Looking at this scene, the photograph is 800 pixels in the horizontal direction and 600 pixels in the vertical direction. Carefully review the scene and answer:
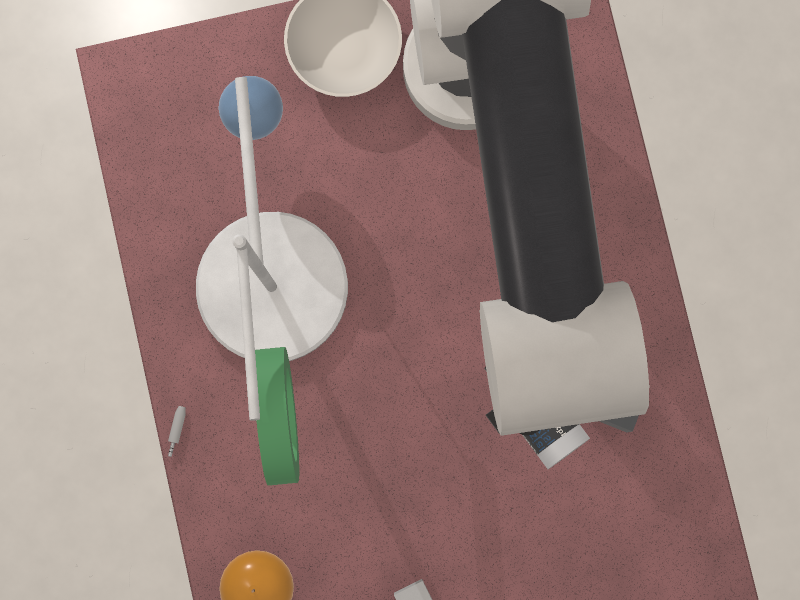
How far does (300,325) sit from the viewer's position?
1532 mm

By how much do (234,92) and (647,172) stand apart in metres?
0.413

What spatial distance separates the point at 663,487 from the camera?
60.25 inches

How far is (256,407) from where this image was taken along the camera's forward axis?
1.213 metres

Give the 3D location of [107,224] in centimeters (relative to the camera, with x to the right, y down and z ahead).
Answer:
(-41.2, -10.6, 224.0)

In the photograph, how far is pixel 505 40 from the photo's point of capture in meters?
1.061

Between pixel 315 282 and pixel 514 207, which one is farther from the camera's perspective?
pixel 315 282

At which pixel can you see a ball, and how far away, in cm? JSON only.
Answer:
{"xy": [258, 105], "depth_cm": 146.0}

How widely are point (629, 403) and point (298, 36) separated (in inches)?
24.92

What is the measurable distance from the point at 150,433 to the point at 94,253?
26.5 centimetres

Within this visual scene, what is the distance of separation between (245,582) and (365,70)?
0.509 metres

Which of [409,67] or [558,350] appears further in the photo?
[409,67]

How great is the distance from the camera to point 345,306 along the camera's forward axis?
1.544 m

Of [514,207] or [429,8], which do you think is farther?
[429,8]

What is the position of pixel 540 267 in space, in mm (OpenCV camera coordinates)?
(95, -22, 1073)

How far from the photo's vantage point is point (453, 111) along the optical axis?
5.029ft

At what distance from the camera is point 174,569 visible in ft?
7.186

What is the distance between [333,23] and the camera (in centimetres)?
157.4
